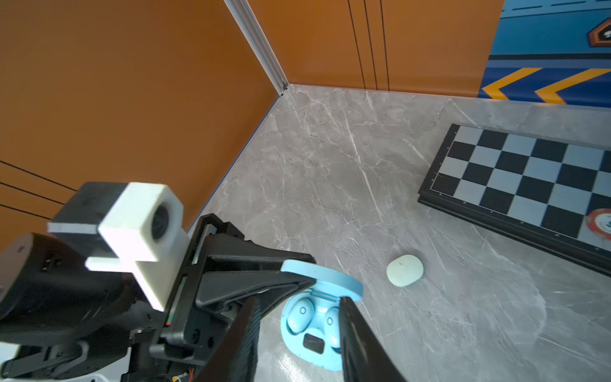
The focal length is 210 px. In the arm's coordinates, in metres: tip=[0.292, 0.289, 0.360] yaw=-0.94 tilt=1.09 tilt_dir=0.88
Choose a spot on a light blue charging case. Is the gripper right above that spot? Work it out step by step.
Light blue charging case: pixel (334, 285)
Where the gripper would land: (336, 314)
Gap right in the image ≈ 0.006 m
Gap up in the image ≈ 0.013 m
Image right, in the arm's axes = (cos(yaw), sin(yaw)) = (cos(-0.94), sin(-0.94)) = (0.590, -0.808)
Image up, in the arm's axes = (-sin(yaw), cos(yaw)) = (0.808, 0.590)
Move = gap right × image right + gap up × image up = 0.006 × (0.590, -0.808) + 0.013 × (0.808, 0.590) = (0.014, 0.003) m
New position = tip + move = (0.292, 0.289) + (0.014, 0.003) = (0.306, 0.292) m
Length of the move = √(0.014² + 0.003²) = 0.014 m
Lined up (within 0.02 m)? 0.014 < 0.02, so yes
